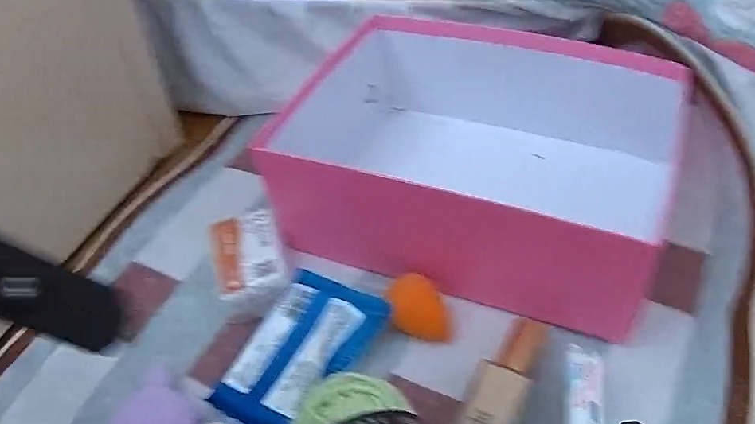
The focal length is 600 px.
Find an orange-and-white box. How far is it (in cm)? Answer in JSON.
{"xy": [248, 250], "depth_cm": 45.5}
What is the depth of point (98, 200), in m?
0.52
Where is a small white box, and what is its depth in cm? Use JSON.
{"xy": [586, 418], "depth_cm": 34.4}
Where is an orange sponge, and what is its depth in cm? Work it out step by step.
Location: (423, 306)
Edges: (411, 274), (426, 341)
Span in pixels = √((426 − 411)² + (341 − 274)²) = 69 px
Physical span ≈ 4.9 cm
Depth = focal length × physical span ÷ span in pixels = 600 × 4.9 ÷ 69 = 42.6 cm
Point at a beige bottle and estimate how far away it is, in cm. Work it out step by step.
Location: (498, 390)
Edges: (470, 382), (525, 407)
Span in pixels = √((525 − 470)² + (407 − 382)²) = 60 px
Physical span ≈ 3.8 cm
Depth = focal length × physical span ÷ span in pixels = 600 × 3.8 ÷ 60 = 38.0 cm
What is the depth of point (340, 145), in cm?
52.7
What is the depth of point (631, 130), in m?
0.50
